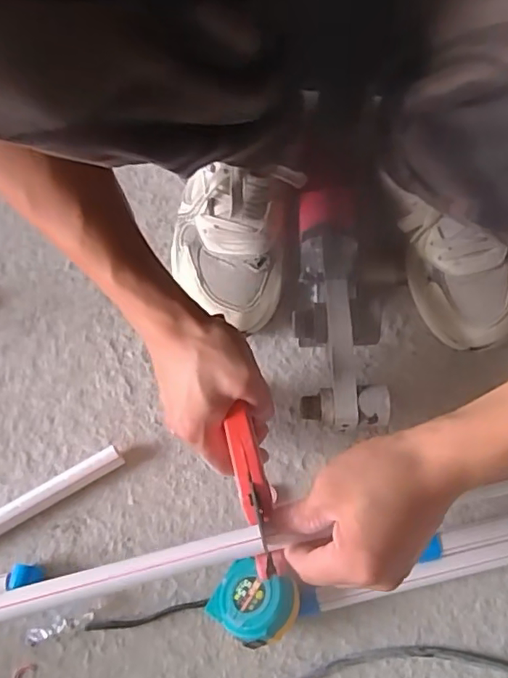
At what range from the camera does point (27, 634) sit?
443 millimetres

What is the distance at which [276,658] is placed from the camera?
0.43m

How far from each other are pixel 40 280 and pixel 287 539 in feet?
1.27

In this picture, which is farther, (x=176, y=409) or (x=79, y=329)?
(x=79, y=329)

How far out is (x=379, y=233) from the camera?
22.78 inches

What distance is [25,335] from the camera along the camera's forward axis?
56.8cm

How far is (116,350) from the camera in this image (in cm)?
55.5

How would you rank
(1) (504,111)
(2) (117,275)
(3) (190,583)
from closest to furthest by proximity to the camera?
(1) (504,111), (2) (117,275), (3) (190,583)

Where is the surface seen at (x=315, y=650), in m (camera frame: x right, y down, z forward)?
(0.052, 0.266, 0.430)

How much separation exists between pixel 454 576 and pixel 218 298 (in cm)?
33.0

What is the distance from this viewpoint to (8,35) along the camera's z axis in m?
0.17

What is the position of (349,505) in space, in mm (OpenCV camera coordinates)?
(57, 99, 309)

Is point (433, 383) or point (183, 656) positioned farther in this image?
point (433, 383)

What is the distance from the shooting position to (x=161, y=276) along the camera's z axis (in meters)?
0.41

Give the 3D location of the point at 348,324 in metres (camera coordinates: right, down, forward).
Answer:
(0.078, -0.010, 0.445)

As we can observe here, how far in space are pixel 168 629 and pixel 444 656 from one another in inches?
9.33

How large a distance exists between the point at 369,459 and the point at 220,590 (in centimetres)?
19.6

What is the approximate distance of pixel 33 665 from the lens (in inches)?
17.34

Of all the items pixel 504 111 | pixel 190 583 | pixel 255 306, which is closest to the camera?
pixel 504 111

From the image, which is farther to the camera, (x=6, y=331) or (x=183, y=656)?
(x=6, y=331)

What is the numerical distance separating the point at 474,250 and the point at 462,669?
14.65 inches

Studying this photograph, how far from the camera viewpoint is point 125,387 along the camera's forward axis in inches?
21.20

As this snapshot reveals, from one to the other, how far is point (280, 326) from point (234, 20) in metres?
0.36
